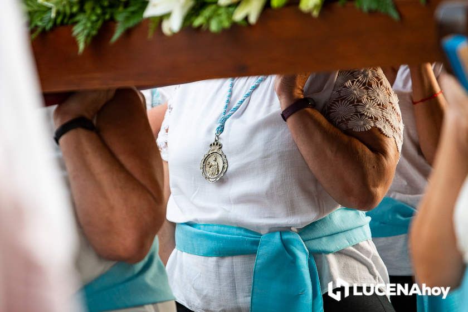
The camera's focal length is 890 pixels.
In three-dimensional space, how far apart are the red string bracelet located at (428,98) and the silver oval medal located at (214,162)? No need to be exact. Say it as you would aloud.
forty-two centimetres
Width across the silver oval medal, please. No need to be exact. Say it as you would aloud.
four centimetres
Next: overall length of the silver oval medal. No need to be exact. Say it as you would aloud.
seven centimetres
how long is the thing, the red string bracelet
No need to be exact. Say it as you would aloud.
six centimetres
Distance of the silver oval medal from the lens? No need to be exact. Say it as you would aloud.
one hundred fifty-seven centimetres
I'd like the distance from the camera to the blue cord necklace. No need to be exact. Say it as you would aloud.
one hundred fifty-seven centimetres
